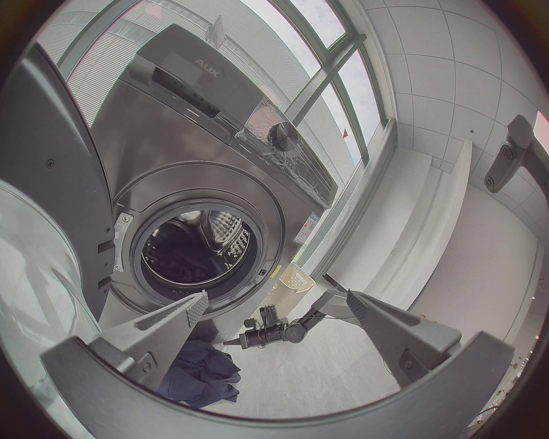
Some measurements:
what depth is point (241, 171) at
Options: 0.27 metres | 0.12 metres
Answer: 0.27 metres
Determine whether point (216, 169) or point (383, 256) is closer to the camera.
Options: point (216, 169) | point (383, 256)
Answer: point (216, 169)
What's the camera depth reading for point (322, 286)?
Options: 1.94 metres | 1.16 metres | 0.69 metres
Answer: 1.94 metres
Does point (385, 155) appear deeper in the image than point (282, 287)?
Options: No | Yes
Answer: Yes
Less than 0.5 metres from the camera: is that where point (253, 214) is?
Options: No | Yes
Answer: Yes
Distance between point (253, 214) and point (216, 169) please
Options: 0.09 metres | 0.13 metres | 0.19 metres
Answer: 0.13 metres
